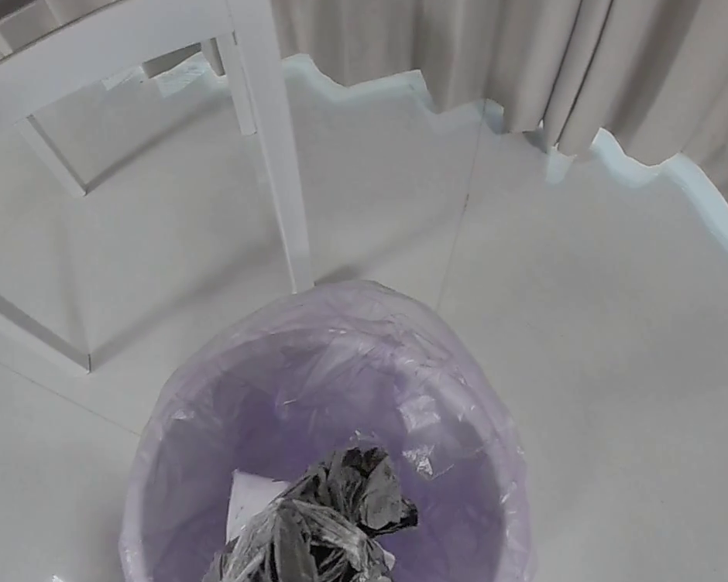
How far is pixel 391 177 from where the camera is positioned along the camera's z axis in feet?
2.123

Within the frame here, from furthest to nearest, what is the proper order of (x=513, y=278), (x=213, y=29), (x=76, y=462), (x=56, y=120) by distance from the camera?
1. (x=56, y=120)
2. (x=513, y=278)
3. (x=76, y=462)
4. (x=213, y=29)

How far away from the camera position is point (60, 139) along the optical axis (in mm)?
727

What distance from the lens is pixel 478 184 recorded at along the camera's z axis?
0.649 metres

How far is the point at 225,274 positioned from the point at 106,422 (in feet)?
0.868

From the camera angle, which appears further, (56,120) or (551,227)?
(56,120)

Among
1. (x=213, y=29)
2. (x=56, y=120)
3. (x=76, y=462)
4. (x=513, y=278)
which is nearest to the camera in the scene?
(x=213, y=29)

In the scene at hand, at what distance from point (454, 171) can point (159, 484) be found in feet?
2.014

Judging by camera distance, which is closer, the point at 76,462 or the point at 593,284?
the point at 76,462

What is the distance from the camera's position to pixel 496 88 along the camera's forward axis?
0.690m

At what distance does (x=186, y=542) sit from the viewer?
8.16 inches

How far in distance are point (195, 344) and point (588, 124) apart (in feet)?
2.229

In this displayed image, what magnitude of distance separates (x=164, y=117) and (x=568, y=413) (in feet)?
2.806

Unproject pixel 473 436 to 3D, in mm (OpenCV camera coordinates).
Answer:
(66, 80, 223)

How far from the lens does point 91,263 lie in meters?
0.556

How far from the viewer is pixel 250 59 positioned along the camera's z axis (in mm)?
242

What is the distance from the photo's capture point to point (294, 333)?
24.1cm

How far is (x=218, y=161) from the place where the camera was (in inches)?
26.14

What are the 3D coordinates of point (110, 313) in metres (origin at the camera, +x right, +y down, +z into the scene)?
(-0.365, 0.020, 0.510)

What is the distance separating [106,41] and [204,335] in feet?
1.244

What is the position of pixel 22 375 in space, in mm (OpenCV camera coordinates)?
(-506, 105, 451)

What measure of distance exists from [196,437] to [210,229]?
43.3 cm

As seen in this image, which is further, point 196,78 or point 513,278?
point 196,78
